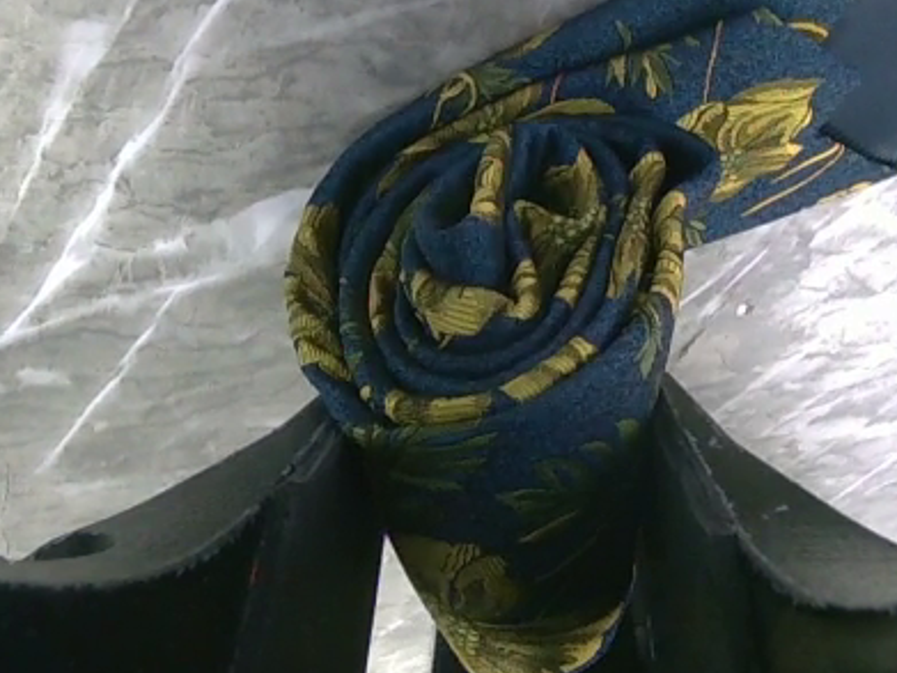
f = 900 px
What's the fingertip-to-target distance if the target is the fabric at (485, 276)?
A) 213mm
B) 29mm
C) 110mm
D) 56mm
B

